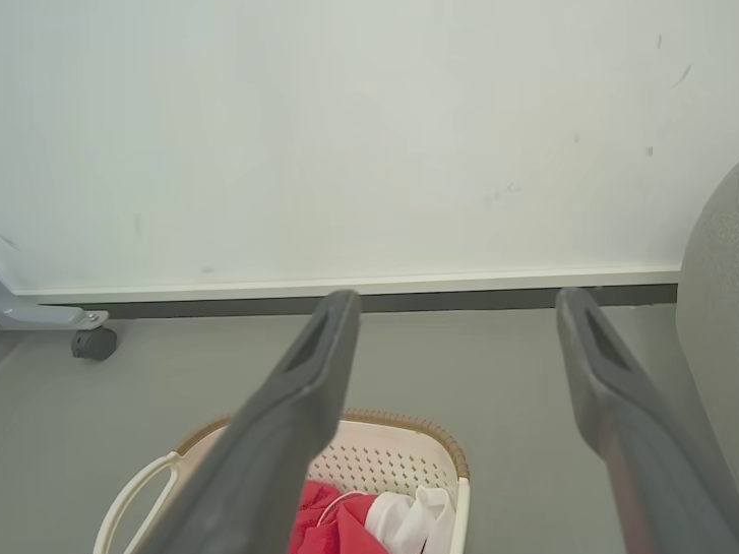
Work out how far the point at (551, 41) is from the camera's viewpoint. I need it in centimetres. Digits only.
53.5

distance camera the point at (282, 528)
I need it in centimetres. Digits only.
7.6

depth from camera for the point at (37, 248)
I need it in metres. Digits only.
0.965

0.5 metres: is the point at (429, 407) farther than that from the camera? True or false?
True.

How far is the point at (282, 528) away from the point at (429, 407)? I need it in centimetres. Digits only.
60.4

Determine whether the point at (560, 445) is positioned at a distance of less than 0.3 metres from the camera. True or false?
False.

